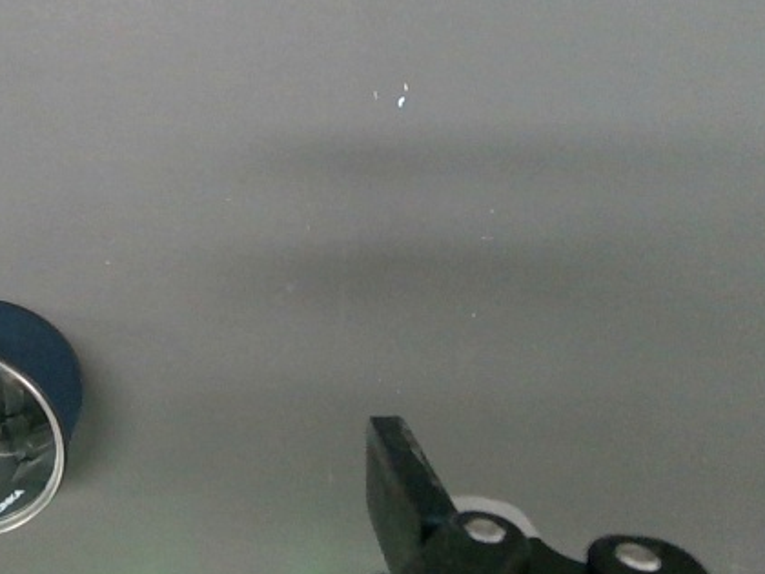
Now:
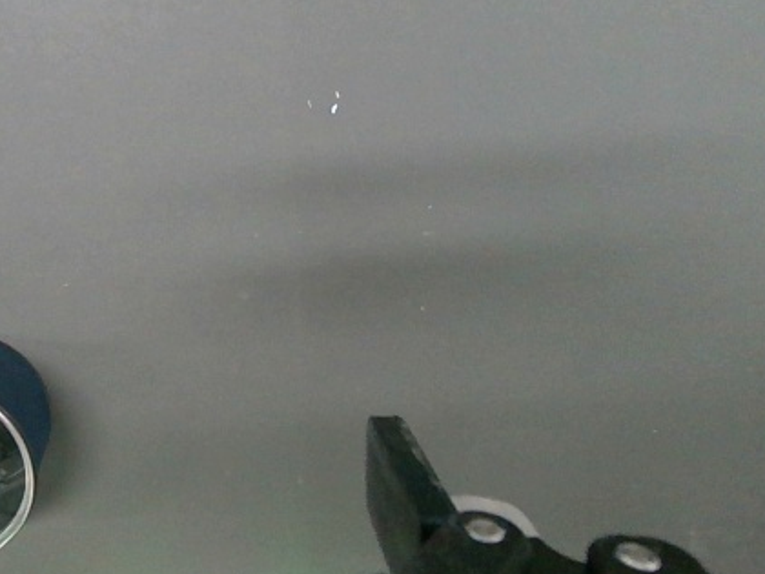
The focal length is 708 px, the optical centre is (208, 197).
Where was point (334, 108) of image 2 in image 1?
[400, 101]
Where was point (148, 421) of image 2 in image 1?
[181, 405]
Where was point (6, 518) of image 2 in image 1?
[34, 492]
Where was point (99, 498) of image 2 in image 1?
[125, 477]
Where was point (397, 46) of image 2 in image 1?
[475, 39]
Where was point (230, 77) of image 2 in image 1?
[294, 60]
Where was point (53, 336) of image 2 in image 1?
[91, 313]
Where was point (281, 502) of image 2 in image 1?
[309, 496]
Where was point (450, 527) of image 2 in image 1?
on the gripper
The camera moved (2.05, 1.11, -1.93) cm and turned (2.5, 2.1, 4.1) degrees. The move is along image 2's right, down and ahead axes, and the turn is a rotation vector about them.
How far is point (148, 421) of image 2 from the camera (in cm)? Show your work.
Match in image 1: (181, 405)
Lens distortion: small
Corrected for the turn = (181, 405) rotated by (-2.5, -2.1, -4.1) degrees = (171, 442)
Disparity in x = 171 - 148 = 23 px
Pixels from centre = 171 - 208 = -37 px
Depth = (focal length * move right - pixels from centre * move ahead) / disparity = (708 * 2.05 - (-37) * (-1.93)) / 23 = (1451.4 - 71.41) / 23 = 1379.99 / 23 = 60.0 cm
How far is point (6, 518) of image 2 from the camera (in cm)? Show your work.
Match in image 1: (34, 492)
Lens distortion: small
Corrected for the turn = (34, 492) rotated by (-2.5, -2.1, -4.1) degrees = (26, 545)
Disparity in y = 545 - 518 = 27 px
Pixels from centre = 545 - 197 = 348 px
Depth = (focal length * move down - pixels from centre * move ahead) / disparity = (708 * 1.11 - 348 * (-1.93)) / 27 = (785.88 - (-671.64)) / 27 = 1457.52 / 27 = 54.0 cm
